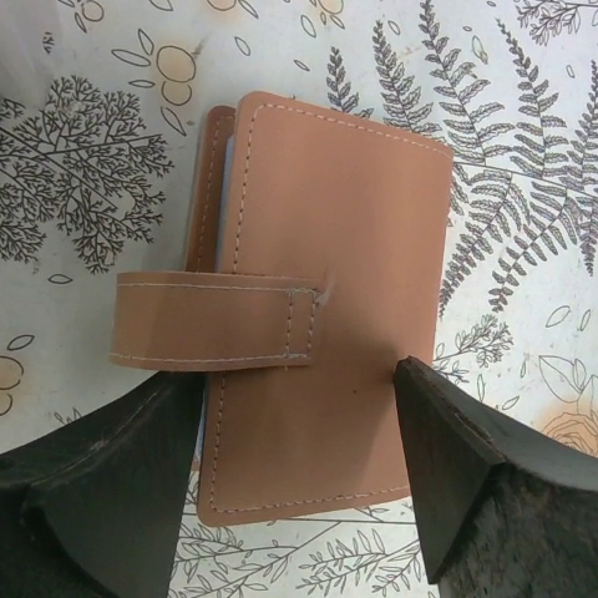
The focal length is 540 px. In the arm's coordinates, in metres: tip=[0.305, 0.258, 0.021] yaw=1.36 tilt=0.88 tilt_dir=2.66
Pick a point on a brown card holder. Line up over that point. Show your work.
Brown card holder: pixel (298, 320)
Going straight down, the gripper lands at: (298, 371)
Error right in the image ≈ -0.005 m
Error up in the image ≈ 0.015 m
Image right, in the arm's axes = (cos(yaw), sin(yaw)) = (cos(1.36), sin(1.36)) = (0.209, 0.978)
Image up, in the arm's axes = (-sin(yaw), cos(yaw)) = (-0.978, 0.209)
Move = error right · image right + error up · image up = -0.005 · (0.209, 0.978) + 0.015 · (-0.978, 0.209) = (-0.016, -0.002) m
New position = tip + move = (0.305, 0.258) + (-0.016, -0.002) = (0.289, 0.256) m
Distance to move = √((-0.016)² + (-0.002)²) = 0.016 m
Already lined up (within 0.02 m)? 0.016 < 0.02, so yes
